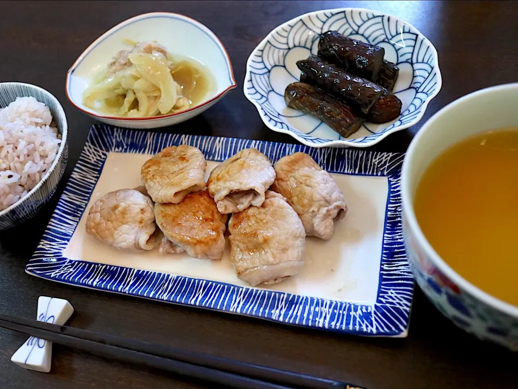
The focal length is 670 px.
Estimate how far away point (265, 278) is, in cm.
38.7
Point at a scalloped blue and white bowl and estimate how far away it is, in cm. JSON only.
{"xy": [305, 42], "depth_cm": 49.1}
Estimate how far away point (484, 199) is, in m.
0.35
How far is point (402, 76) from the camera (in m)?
0.46
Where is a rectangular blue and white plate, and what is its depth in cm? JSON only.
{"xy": [306, 298], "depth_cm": 38.6}
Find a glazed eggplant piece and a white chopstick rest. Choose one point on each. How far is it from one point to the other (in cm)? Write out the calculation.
Glazed eggplant piece: pixel (341, 84), depth ≈ 44.8 cm
White chopstick rest: pixel (40, 347), depth ≈ 38.1 cm
Difference across the image ≈ 23.9 cm
Depth difference = 44.8 - 38.1 = 6.7 cm
Distance = sqrt(difference across the image^2 + depth difference^2) = sqrt(23.9^2 + 6.7^2) = 24.8 cm
